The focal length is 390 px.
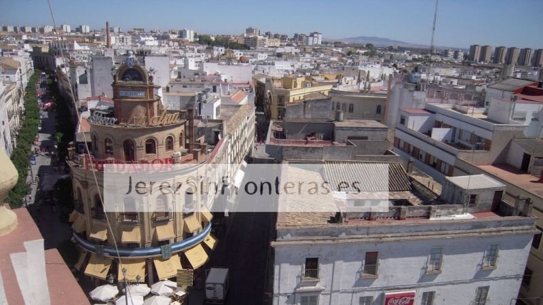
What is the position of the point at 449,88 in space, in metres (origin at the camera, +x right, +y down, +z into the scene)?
(23.81, -8.53, 52.59)

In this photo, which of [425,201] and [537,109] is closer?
[425,201]

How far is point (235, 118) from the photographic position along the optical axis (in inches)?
1753

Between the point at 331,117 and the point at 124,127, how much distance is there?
103 feet

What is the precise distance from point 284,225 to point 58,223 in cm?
2640

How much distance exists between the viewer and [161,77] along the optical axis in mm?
57844

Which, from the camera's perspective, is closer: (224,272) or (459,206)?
(459,206)

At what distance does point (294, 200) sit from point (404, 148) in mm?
17180

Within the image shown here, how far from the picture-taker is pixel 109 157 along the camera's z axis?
86.7 feet

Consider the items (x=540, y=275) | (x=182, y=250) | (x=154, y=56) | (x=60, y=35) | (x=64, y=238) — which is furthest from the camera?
(x=154, y=56)

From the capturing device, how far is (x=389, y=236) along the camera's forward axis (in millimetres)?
18516

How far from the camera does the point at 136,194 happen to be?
2472 centimetres

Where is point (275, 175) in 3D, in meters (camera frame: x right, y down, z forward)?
(0.30, 1.86, 31.67)

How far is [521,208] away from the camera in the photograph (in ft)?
65.4

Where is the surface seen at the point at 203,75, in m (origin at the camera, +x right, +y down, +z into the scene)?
(-11.79, -13.50, 68.69)

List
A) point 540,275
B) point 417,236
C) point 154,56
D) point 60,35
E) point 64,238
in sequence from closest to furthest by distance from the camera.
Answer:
point 60,35, point 417,236, point 540,275, point 64,238, point 154,56

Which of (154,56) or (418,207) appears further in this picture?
(154,56)

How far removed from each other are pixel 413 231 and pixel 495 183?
259 inches

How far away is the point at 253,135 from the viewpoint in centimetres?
5919

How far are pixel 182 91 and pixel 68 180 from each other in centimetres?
2345

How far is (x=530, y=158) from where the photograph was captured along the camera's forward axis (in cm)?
2697

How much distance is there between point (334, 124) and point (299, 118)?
636 centimetres

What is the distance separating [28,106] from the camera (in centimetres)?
6294
